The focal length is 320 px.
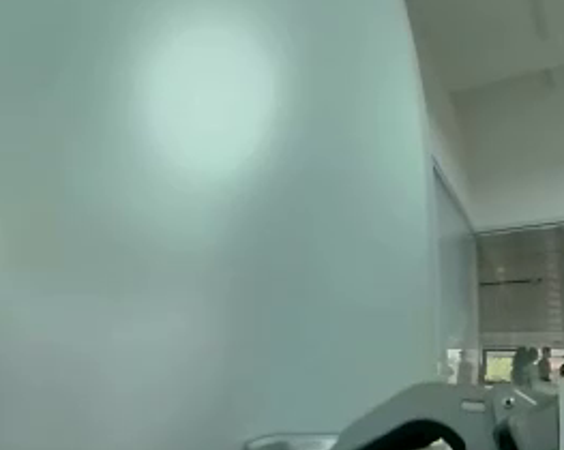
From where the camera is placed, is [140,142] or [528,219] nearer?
[140,142]

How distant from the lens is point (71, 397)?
0.368m

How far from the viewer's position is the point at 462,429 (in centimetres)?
12.5

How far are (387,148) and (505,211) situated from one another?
1.954m

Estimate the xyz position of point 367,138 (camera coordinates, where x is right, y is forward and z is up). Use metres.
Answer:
(0.309, 1.221, 0.325)

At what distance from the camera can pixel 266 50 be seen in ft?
2.987

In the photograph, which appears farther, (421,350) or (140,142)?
(421,350)

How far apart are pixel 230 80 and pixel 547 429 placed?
2.755ft

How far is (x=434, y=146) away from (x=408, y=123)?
0.732 m

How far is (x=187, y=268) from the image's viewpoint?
1.888 feet

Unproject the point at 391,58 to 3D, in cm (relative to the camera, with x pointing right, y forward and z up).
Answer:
(54.3, 165.6, 87.0)

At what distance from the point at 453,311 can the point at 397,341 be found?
35.06 inches

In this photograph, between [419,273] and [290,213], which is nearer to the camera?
[290,213]

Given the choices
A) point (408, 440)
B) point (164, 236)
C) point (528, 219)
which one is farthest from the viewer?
point (528, 219)

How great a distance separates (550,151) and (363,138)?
2.474 m

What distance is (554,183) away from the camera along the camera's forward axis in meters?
2.444

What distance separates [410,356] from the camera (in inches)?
45.17

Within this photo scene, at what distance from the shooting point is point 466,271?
226.1 cm

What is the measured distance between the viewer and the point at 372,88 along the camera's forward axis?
1369 mm

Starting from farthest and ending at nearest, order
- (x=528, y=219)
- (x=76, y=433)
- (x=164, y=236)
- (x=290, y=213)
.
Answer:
(x=528, y=219), (x=290, y=213), (x=164, y=236), (x=76, y=433)

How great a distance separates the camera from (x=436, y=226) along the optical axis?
163.9 centimetres

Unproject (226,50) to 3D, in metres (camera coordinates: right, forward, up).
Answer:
(-0.129, 0.796, 0.431)

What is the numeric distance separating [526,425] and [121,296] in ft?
1.704
